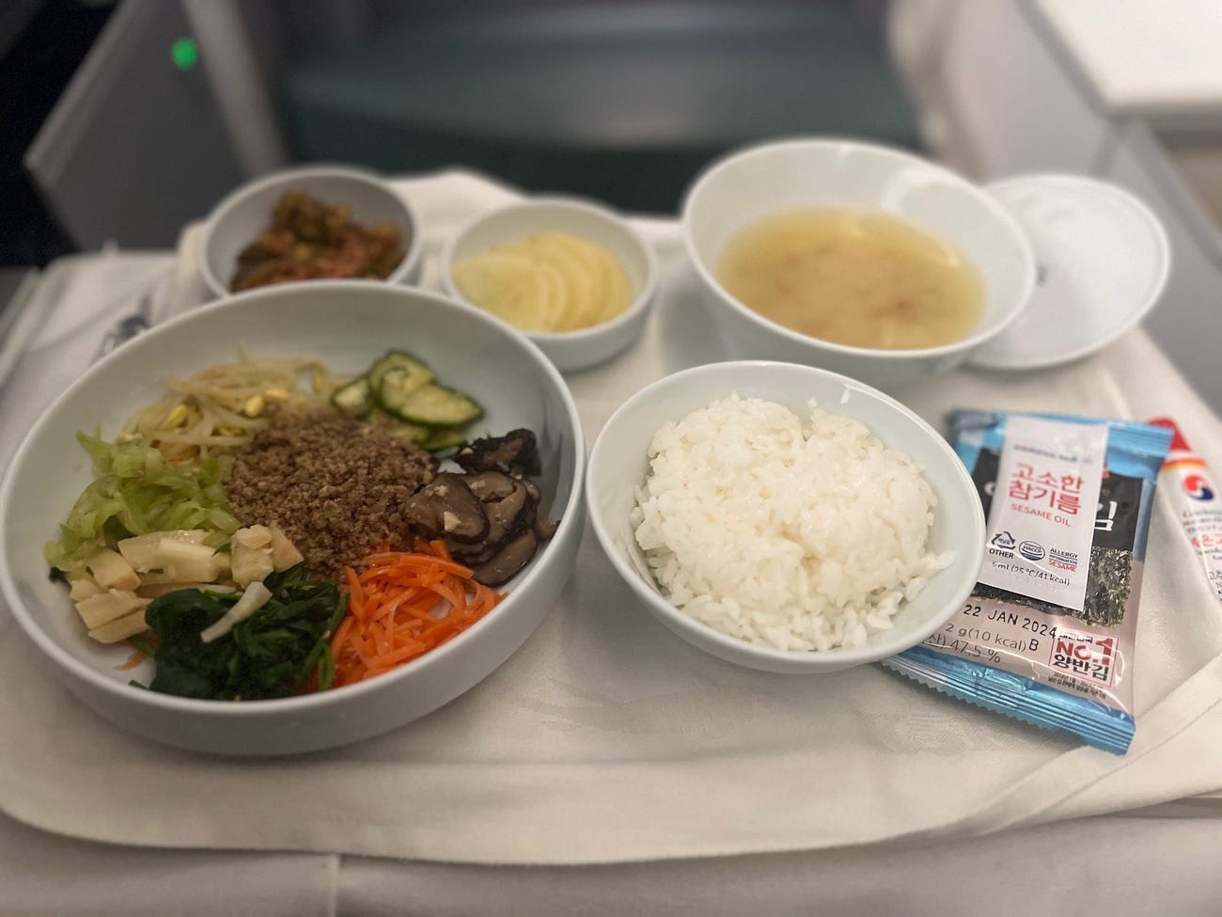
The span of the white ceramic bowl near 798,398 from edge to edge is twelve centimetres.
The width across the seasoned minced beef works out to six centimetres.
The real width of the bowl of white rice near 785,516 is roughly eleven centimetres.
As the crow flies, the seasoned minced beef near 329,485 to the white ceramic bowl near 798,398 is fifteen centimetres.
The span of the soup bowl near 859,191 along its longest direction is fourteen centimetres.
